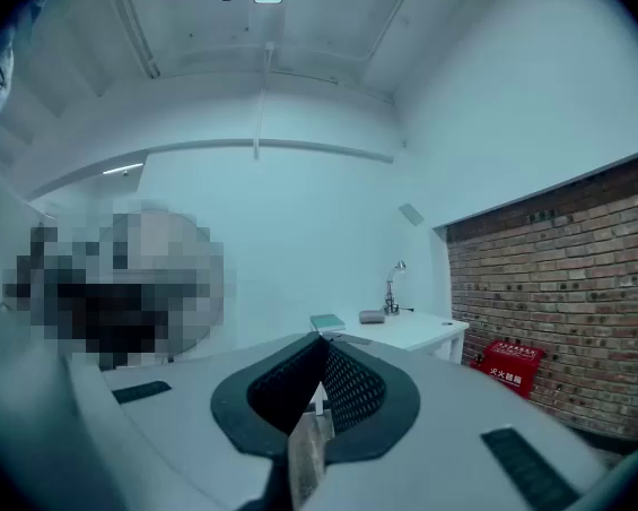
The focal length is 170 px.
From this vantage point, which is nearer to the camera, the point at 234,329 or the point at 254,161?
the point at 234,329

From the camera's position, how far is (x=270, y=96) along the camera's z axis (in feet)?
3.895

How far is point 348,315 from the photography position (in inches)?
46.90

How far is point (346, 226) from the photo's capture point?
1.267 meters

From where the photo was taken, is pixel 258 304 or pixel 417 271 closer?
pixel 258 304

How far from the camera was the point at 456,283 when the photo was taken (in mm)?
1157

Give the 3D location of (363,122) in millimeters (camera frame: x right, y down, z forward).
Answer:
(420, -1270, 1349)

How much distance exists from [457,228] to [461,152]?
591 mm

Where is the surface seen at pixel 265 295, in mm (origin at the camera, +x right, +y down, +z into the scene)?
(-350, 267, 1095)

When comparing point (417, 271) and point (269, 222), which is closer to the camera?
point (269, 222)

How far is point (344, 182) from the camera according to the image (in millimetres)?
1307

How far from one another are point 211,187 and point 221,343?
43.09 inches

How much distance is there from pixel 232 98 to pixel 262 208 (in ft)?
3.776

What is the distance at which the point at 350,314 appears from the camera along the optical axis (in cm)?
119.6

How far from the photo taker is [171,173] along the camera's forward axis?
1.014 meters

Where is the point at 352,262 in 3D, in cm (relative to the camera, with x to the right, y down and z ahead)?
(25.0, 5.5, 124.6)

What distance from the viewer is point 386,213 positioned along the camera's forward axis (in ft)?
4.462

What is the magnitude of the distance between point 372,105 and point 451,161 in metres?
1.084

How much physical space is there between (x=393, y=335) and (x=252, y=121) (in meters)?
1.802

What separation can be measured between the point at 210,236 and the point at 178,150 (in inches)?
32.89

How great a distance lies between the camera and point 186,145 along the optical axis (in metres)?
1.025
